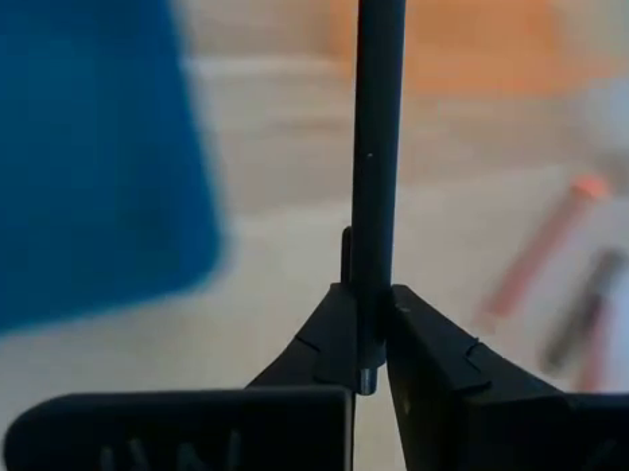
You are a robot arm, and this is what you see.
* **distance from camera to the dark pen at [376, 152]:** 9.5 cm
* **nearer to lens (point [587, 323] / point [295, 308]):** point [295, 308]
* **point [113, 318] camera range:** 21.1 cm
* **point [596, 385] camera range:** 32.9 cm
